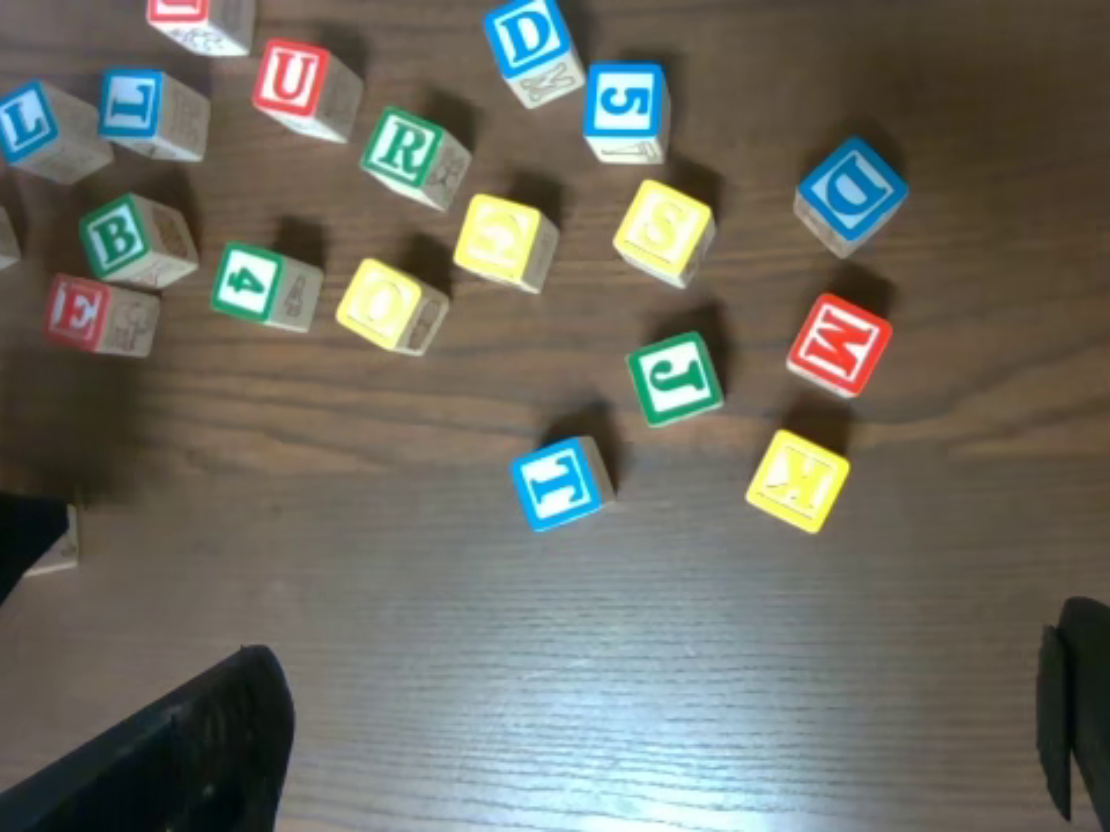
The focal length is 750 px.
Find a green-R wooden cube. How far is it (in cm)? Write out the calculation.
Position in the image: (676, 377)
Endpoints: (636, 392), (713, 366)
Apparent size = √((713 − 636)² + (392 − 366)²) = 81 px
True size ≈ 3.1 cm
Depth = focal length × true size ÷ apparent size = 750 × 3.1 ÷ 81 = 28.7 cm
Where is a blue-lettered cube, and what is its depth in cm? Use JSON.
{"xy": [42, 123], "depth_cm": 33.5}
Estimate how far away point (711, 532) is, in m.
0.317
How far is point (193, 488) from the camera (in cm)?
35.5
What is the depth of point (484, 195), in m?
0.335
